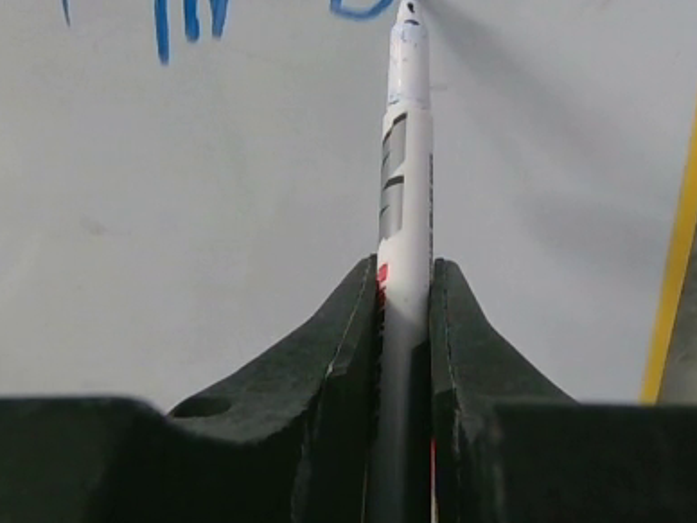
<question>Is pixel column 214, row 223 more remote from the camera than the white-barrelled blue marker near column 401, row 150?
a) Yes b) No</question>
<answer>a) Yes</answer>
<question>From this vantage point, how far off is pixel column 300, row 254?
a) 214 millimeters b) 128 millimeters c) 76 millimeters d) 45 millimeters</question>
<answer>a) 214 millimeters</answer>
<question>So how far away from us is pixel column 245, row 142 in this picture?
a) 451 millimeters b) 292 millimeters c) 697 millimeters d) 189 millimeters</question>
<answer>d) 189 millimeters</answer>
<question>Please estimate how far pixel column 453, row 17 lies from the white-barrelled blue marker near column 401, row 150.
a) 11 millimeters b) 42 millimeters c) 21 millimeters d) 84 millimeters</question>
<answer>b) 42 millimeters</answer>
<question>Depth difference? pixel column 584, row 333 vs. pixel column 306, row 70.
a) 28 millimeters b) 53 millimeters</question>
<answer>b) 53 millimeters</answer>
